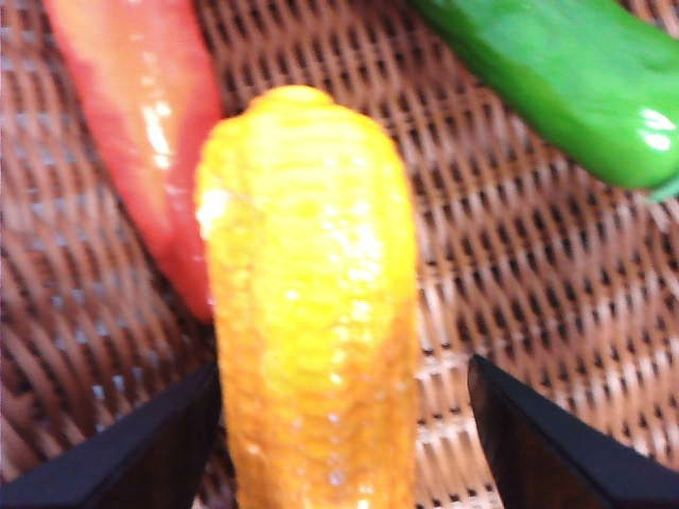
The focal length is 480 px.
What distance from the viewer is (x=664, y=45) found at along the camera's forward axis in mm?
107

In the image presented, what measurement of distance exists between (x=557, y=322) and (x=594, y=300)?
0.040 ft

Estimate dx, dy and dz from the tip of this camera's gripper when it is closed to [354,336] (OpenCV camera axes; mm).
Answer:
(0, -14, -31)

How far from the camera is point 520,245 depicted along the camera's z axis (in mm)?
140

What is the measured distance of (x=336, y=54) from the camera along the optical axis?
0.141 m

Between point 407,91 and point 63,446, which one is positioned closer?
point 63,446

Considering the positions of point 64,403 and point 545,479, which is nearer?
point 545,479

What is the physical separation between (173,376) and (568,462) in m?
0.094

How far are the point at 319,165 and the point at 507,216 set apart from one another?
71 mm

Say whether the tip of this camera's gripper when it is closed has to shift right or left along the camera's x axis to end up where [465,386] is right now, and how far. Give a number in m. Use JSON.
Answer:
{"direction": "right", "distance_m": 0.033}

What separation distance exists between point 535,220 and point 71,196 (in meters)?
0.124

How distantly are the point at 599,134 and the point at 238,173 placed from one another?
82mm

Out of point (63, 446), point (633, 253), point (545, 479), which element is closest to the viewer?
point (545, 479)

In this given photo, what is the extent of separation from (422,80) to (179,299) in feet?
0.303

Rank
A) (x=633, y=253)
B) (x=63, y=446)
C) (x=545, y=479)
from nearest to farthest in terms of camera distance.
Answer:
(x=545, y=479)
(x=63, y=446)
(x=633, y=253)

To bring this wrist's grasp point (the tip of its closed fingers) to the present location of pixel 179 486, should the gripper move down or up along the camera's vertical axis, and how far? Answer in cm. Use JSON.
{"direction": "down", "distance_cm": 1.7}

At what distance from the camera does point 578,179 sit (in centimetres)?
13.8

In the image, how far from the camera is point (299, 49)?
0.141m

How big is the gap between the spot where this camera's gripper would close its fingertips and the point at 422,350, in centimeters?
2.8

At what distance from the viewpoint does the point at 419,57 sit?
5.51 inches

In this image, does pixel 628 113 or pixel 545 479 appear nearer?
pixel 545 479

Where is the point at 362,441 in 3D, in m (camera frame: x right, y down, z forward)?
(0.003, 0.037, 0.096)

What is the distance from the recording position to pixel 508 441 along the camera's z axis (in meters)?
0.097

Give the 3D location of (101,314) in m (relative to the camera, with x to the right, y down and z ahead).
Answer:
(-0.060, 0.014, 0.118)

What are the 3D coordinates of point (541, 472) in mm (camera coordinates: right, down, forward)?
(34, 38, 85)

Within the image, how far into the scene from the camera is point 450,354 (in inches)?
5.57

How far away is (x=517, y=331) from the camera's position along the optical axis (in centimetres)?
14.0
